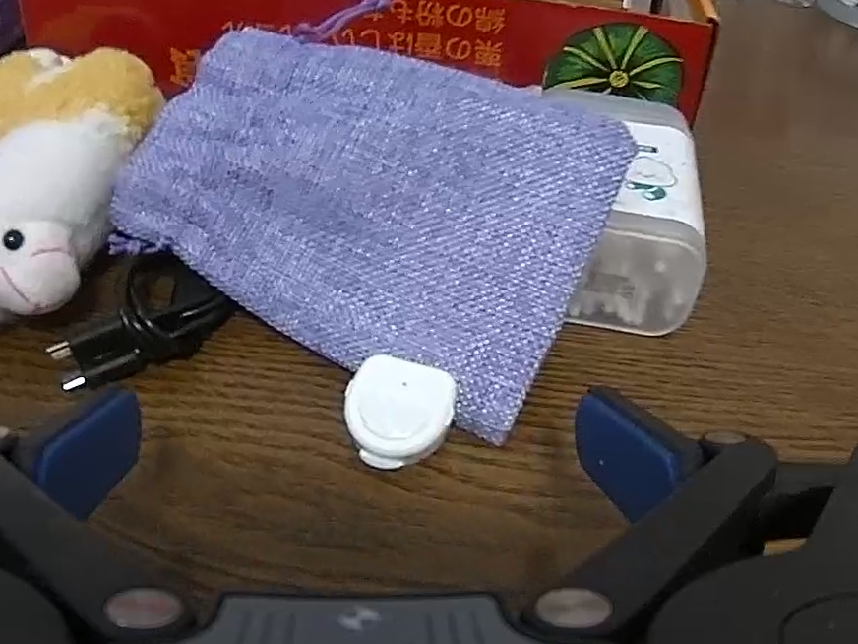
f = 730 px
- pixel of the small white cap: <396, 413>
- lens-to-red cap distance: not in view
